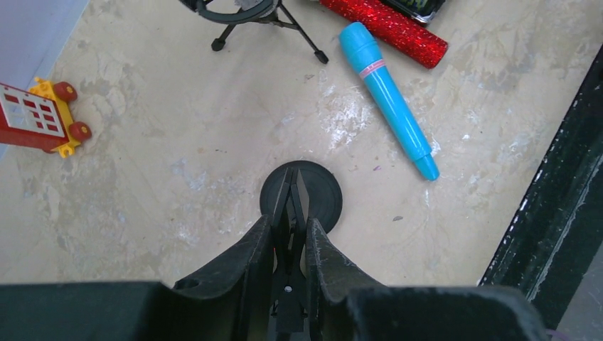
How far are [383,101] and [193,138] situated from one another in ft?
0.899

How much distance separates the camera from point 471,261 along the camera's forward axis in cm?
42.0

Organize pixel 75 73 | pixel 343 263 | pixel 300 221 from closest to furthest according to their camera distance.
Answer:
pixel 343 263 → pixel 300 221 → pixel 75 73

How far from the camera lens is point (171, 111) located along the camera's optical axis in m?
0.448

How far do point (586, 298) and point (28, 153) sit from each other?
2.678ft

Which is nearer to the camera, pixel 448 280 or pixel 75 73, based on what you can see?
pixel 448 280

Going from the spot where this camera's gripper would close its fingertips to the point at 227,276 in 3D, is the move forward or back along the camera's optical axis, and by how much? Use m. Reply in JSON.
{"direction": "back", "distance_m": 0.070}

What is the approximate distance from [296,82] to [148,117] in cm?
22.4

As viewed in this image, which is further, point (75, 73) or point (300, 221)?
point (75, 73)

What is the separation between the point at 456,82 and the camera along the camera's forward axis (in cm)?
43.1

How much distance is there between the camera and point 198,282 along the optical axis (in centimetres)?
7.4

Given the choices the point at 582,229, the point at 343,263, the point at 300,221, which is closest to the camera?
the point at 343,263

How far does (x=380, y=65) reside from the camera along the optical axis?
1.308 ft

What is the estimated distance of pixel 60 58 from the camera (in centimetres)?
45.8

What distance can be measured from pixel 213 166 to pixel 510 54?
1.488 feet

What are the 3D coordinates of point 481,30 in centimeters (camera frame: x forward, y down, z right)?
(43.3, -20.5, 25.0)

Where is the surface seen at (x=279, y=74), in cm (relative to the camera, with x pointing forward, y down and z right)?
(44.3, -14.2, -3.8)

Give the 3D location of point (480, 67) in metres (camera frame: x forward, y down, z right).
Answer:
(0.430, -0.151, 0.247)

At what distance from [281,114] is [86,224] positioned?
1.087 feet

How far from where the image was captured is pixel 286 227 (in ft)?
0.426

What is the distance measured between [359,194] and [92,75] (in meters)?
0.435

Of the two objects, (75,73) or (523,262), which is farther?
(75,73)

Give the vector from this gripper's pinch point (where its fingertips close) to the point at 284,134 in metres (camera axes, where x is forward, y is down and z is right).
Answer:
(0.290, -0.079, -0.023)

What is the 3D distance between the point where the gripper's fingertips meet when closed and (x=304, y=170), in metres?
0.264

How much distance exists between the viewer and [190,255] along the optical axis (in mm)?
437

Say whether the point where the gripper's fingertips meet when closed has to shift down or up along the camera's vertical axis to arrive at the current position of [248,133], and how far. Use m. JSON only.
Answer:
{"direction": "up", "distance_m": 0.082}

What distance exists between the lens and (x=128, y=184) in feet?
1.462
